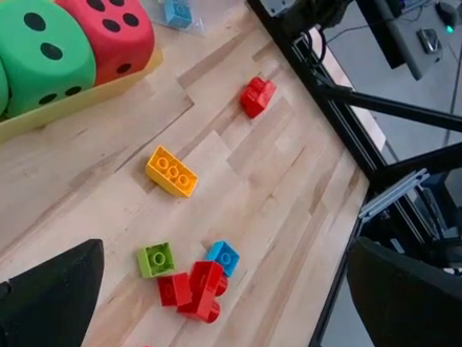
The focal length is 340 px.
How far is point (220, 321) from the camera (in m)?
0.41
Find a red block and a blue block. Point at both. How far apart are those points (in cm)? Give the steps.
Red block: pixel (174, 283), depth: about 35.1 cm
Blue block: pixel (223, 255), depth: about 40.8 cm
Gap in the image plane: about 5.9 cm
Depth gap = 40.8 - 35.1 = 5.7 cm
Straight-line distance = sqrt(gap in the image plane^2 + depth gap^2) = sqrt(5.9^2 + 5.7^2) = 8.2 cm
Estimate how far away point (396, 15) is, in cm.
89.0
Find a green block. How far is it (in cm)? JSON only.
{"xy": [37, 36], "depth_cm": 27.4}
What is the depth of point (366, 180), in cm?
70.8
